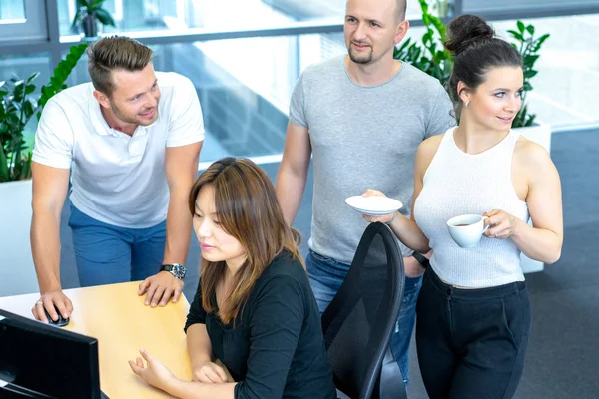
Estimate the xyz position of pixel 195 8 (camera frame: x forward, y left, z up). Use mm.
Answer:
(5484, 644, 1181)

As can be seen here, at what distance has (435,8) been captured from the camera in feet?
19.6

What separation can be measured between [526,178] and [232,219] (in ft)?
2.38

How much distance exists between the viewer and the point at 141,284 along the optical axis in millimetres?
2570

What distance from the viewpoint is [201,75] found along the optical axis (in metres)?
5.74

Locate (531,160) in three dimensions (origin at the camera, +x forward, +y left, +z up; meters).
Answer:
(2.14, -0.56, 0.10)

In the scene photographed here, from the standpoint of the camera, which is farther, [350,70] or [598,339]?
[598,339]

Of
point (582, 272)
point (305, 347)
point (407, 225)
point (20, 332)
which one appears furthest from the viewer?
point (582, 272)

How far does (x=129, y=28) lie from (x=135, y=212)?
9.11 feet

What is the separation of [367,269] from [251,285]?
0.97 ft

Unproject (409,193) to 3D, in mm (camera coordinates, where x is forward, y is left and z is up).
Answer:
(2617, -325, 19)

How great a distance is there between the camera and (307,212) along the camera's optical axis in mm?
5172

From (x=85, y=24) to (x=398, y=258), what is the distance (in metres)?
3.78

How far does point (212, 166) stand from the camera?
6.75ft

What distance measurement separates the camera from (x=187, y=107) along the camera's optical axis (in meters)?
2.82

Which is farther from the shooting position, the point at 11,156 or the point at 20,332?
the point at 11,156

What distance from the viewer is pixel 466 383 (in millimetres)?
2156

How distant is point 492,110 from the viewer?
2174 millimetres

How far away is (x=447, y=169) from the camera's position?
7.45 ft

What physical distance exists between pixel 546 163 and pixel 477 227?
0.25 meters

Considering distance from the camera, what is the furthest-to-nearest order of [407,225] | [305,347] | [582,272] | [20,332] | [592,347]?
[582,272] → [592,347] → [407,225] → [305,347] → [20,332]

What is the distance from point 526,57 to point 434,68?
1.60 feet
